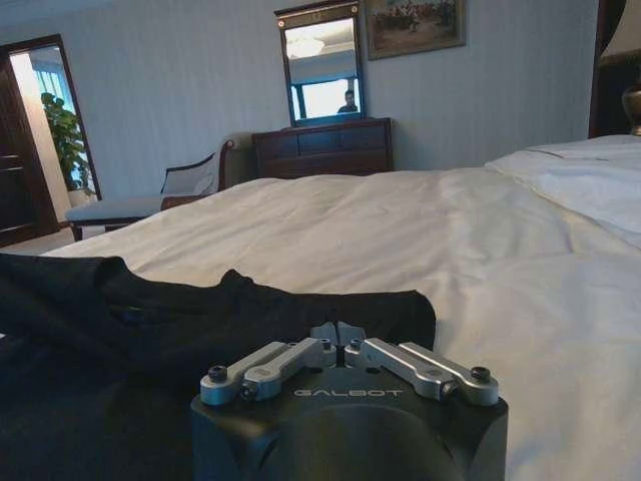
What is the distance between the spot at (183, 176) and the spot at (134, 260), measured point to point?
Options: 3.45 m | 2.26 m
3.45 m
What is the distance between the spot at (240, 168) and the spot at (156, 197), measured point to point?
Options: 2.84 m | 0.89 m | 0.50 m | 1.59 m
0.89 m
What is the distance between the spot at (326, 166) and the spot at (106, 122), measured point to point?
Options: 1.62 m | 2.57 m | 4.07 m | 6.44 m
2.57 m
Give the depth of the spot at (134, 260) relative to the camera.
Options: 1.64 m | 0.75 m
0.75 m
